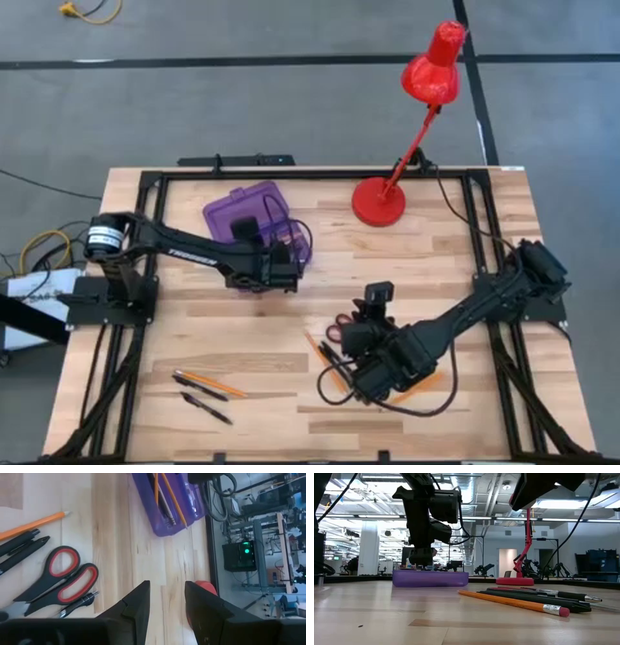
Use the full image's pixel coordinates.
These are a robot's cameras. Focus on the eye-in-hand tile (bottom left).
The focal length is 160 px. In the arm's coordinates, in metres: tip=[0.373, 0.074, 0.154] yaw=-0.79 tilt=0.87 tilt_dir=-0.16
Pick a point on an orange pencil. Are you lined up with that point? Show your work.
Orange pencil: pixel (36, 523)
Where the gripper would land if lowered straight down: (82, 580)
Offset right in the image ~ -0.063 m
Offset up in the image ~ 0.073 m
Image right, in the arm's axes = (cos(yaw), sin(yaw)) = (cos(-0.79), sin(-0.79)) = (0.704, -0.710)
Image up, in the arm's axes = (-sin(yaw), cos(yaw)) = (0.710, 0.704)
Move = offset right * image right + offset up * image up = -0.063 * (0.704, -0.710) + 0.073 * (0.710, 0.704) = (0.007, 0.096) m
Target = tip + move = (0.373, 0.074) + (0.007, 0.096) = (0.380, 0.170) m
Distance to move = sqrt(0.007**2 + 0.096**2) = 0.096 m
Lined up (within 0.02 m)? 0.096 >= 0.02, so no
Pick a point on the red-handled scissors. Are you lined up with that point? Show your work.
Red-handled scissors: pixel (47, 580)
Where the gripper would land if lowered straight down: (82, 580)
Offset right in the image ~ -0.047 m
Offset up in the image ~ 0.000 m
Image right, in the arm's axes = (cos(yaw), sin(yaw)) = (cos(-0.79), sin(-0.79)) = (0.704, -0.710)
Image up, in the arm's axes = (-sin(yaw), cos(yaw)) = (0.710, 0.704)
Move = offset right * image right + offset up * image up = -0.047 * (0.704, -0.710) + 0.000 * (0.710, 0.704) = (-0.033, 0.033) m
Target = tip + move = (0.373, 0.074) + (-0.033, 0.033) = (0.340, 0.107) m
Distance to move = sqrt((-0.033)**2 + 0.033**2) = 0.047 m
Lined up (within 0.02 m)? 0.047 >= 0.02, so no
